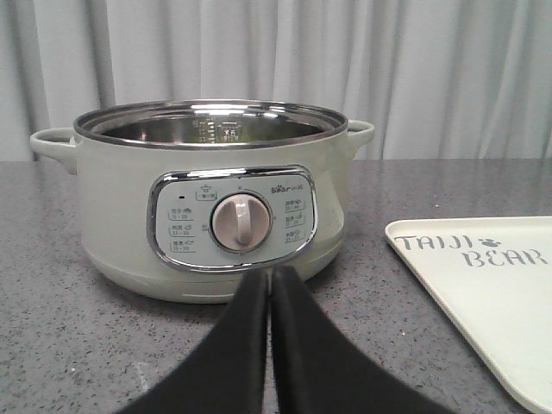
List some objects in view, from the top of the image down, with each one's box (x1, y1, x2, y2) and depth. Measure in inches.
- white curtain: [0, 0, 552, 160], 29.2 in
- white slow cooker: [31, 100, 373, 303], 11.1 in
- white cutting board: [386, 216, 552, 414], 15.0 in

